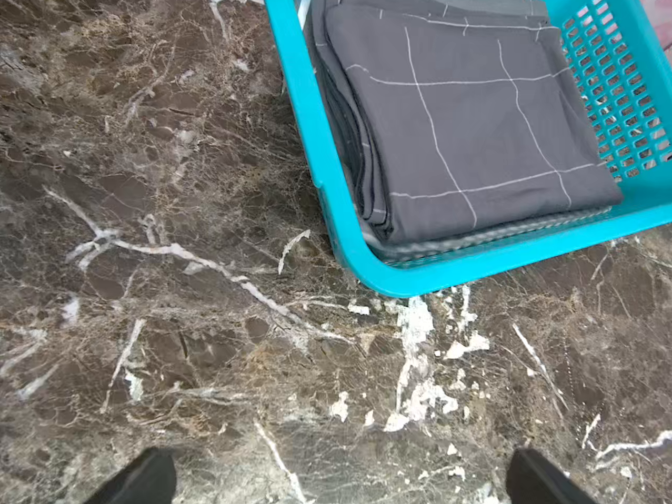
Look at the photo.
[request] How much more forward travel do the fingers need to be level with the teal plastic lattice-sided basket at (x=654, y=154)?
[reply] Looks like 252 millimeters.
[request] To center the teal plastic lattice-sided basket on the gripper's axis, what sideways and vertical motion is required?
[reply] Shift 272 millimeters right and 30 millimeters up.
